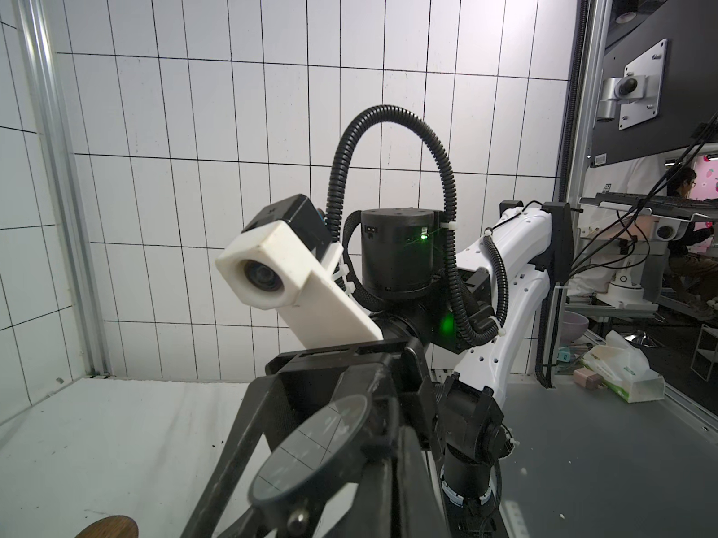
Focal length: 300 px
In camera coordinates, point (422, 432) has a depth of 14.8 cm.
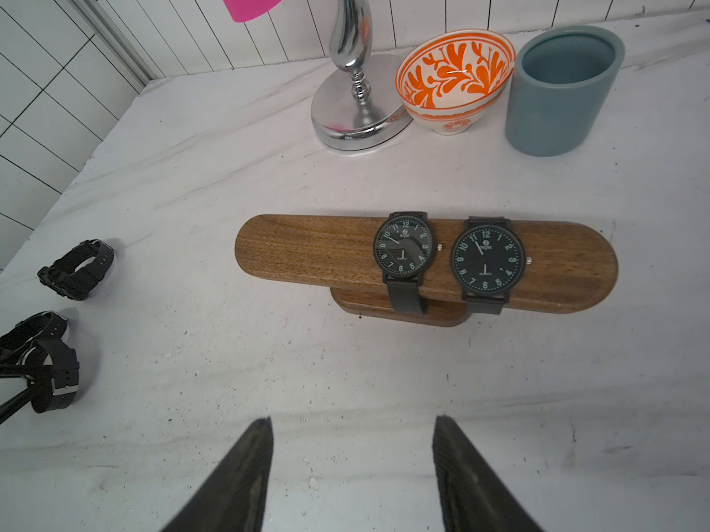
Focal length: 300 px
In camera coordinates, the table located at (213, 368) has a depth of 29.8 cm.
